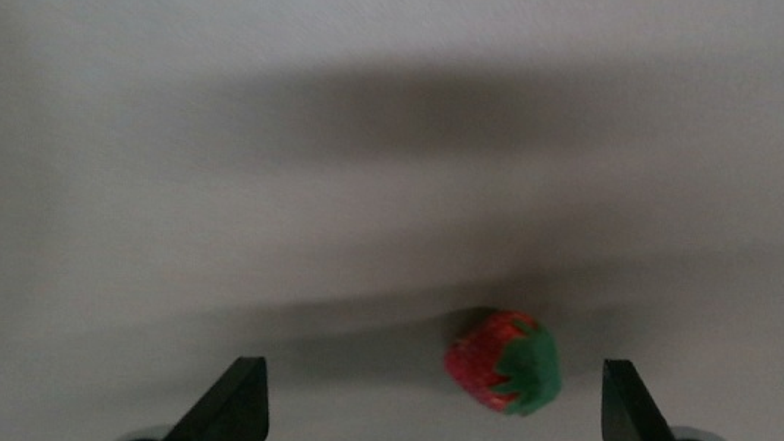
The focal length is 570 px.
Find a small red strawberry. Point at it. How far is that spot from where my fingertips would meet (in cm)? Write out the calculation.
Where the fingertips would meet: pixel (436, 371), depth ≈ 16.4 cm
Small red strawberry: pixel (504, 362), depth ≈ 16.8 cm
Ahead = object depth - fingertip depth = 16.8 - 16.4 = 0.4 cm
Right of the fingertips ≈ 2.0 cm
Down from the fingertips ≈ -0.1 cm
Straight-line distance = √(ahead² + right² + down²) = √(0.4² + 2.0² + (-0.1)²) = 2.0 cm
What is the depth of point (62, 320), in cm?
17.6
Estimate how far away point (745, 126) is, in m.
0.178
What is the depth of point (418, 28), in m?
0.163
